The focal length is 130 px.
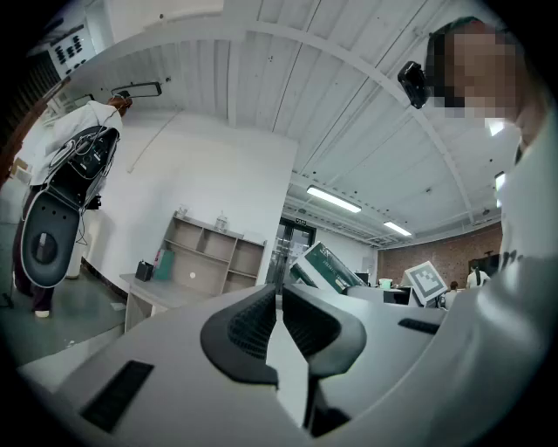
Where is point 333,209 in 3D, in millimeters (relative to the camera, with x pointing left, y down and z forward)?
(-1413, -326, 3212)

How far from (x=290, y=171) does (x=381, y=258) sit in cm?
520.3

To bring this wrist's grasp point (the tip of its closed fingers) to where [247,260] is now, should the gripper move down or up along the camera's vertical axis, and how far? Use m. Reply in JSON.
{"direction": "down", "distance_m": 0.304}

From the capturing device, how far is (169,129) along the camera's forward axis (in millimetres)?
1337

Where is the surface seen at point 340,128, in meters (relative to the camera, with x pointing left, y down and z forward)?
(-0.841, -1.256, 1.467)

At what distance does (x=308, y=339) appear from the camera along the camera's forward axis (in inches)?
2.79

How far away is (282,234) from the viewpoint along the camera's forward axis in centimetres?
390.0

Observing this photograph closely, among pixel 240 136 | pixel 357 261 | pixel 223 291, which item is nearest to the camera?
pixel 223 291

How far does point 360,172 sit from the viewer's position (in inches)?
79.92

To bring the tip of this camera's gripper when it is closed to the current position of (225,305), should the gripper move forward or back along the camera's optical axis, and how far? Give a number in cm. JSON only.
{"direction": "back", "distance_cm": 4.1}

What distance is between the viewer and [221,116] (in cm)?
160.4

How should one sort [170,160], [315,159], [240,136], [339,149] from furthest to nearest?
[315,159]
[339,149]
[240,136]
[170,160]

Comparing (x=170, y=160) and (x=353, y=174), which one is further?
(x=353, y=174)

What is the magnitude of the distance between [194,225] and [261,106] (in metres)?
1.68

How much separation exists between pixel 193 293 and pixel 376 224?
169.89 inches

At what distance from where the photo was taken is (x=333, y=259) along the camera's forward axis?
0.21m

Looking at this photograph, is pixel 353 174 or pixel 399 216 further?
pixel 399 216

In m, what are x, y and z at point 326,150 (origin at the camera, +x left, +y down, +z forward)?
(-0.758, -1.117, 1.855)

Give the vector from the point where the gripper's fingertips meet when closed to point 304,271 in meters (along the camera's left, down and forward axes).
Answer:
(-0.035, 0.028, 0.094)

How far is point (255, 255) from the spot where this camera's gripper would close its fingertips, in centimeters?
114.6

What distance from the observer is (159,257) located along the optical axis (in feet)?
2.77

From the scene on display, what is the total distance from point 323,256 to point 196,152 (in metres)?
1.80

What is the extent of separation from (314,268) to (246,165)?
4.988 feet

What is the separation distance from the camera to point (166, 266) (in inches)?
36.21

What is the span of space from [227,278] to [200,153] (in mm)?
1455

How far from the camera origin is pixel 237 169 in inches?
55.75

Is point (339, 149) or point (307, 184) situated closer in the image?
point (339, 149)
